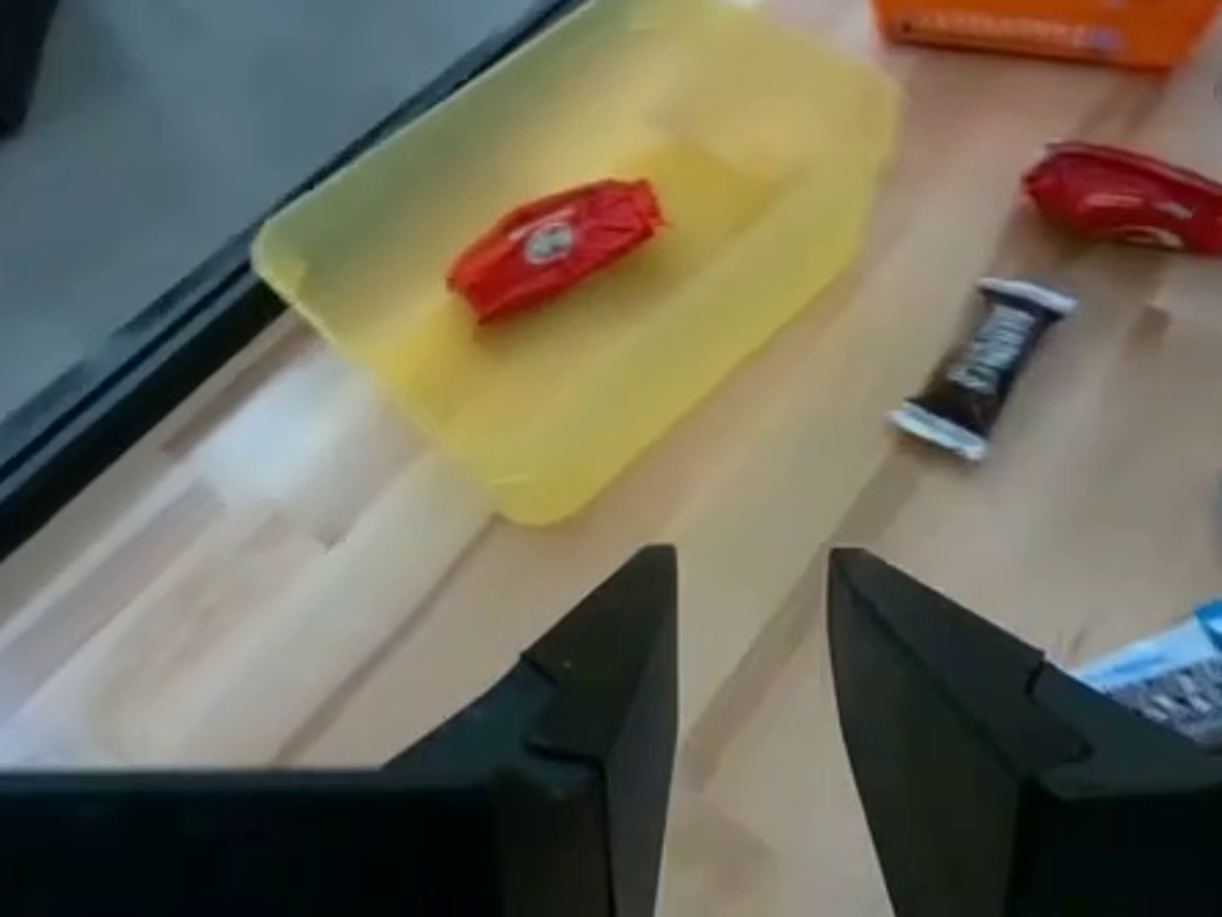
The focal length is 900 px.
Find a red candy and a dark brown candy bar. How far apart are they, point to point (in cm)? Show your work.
Red candy: at (1102, 188), depth ≈ 31.3 cm
Dark brown candy bar: at (950, 417), depth ≈ 28.6 cm
Offset across the image ≈ 10.2 cm
Depth offset = 31.3 − 28.6 = 2.7 cm
Total distance = √(offset across the image² + depth offset²) = √(10.2² + 2.7²) = 10.6 cm
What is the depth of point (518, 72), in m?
0.323
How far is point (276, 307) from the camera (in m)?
0.350
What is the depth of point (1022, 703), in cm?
6.8
